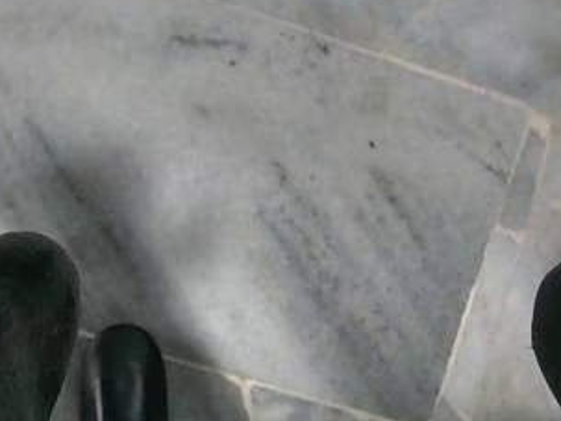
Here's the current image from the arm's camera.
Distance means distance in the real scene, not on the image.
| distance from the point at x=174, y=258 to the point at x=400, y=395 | 9.2 in |
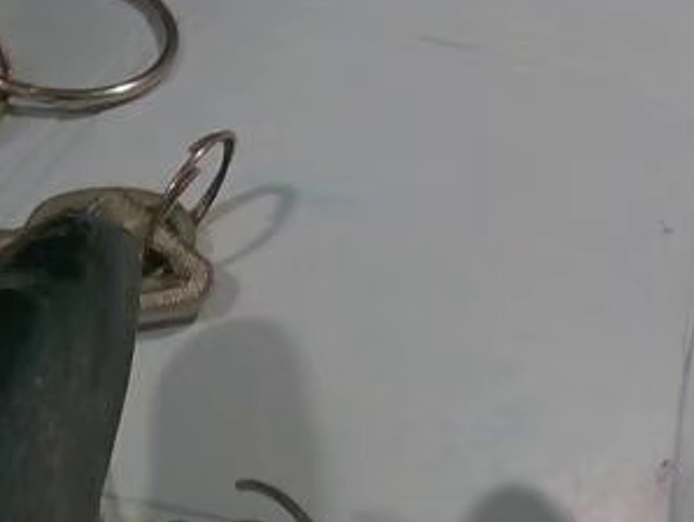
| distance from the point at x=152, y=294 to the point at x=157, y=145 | 1.4 in |
